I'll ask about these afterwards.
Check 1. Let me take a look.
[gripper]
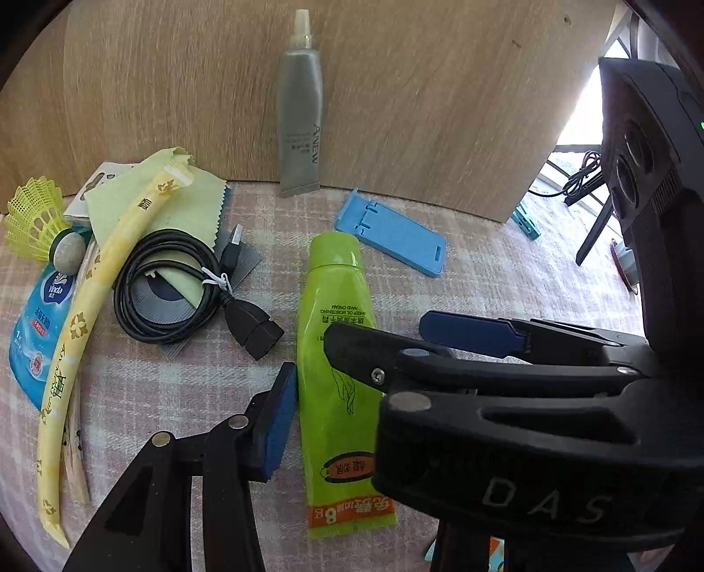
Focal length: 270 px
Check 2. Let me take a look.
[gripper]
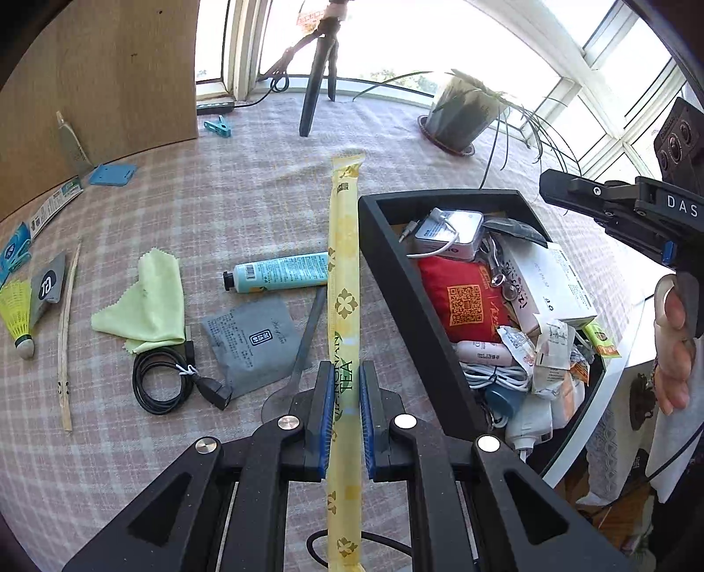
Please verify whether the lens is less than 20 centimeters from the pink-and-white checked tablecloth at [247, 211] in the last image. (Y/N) N
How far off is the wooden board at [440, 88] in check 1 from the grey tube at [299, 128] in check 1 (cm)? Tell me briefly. Just about 9.0 centimeters.
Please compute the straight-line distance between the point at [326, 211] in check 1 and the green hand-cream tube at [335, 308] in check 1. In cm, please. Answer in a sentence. I get 8.1 centimeters.
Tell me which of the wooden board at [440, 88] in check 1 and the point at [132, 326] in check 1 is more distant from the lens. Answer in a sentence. The wooden board at [440, 88] in check 1 sits farther back.
